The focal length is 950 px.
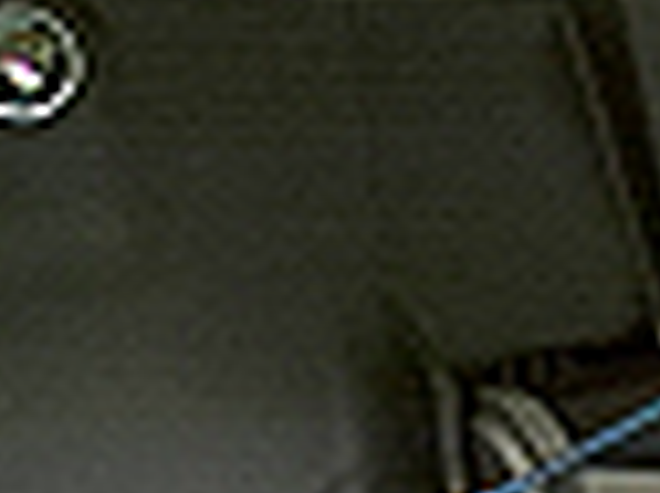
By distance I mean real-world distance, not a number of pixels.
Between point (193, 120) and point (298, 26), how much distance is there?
0.252ft

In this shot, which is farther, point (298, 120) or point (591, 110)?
point (591, 110)

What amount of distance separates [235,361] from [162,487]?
0.065 m

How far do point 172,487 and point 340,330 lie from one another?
0.107 m

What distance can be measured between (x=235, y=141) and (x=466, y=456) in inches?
7.43

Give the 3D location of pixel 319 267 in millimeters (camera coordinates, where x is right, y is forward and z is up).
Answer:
(-5, 471, -10)

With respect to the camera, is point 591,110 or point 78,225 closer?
point 78,225

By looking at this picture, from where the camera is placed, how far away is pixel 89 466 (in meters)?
0.429

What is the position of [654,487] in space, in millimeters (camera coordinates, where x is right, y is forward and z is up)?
(126, 362, -93)

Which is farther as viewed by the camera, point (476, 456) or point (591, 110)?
point (591, 110)

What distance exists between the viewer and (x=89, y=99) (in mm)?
458

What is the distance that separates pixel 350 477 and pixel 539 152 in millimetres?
240

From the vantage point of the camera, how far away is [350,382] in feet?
1.510

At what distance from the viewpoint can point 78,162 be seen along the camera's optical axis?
45.2 centimetres

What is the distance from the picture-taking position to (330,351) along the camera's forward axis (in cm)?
46.3

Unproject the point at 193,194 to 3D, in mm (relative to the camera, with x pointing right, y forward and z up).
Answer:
(-66, 465, 25)

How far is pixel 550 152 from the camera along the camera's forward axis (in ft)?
1.893

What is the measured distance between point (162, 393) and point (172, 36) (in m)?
0.175

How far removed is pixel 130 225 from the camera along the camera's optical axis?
45.4 centimetres

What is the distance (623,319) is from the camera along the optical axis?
1.835ft

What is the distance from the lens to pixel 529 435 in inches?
16.09
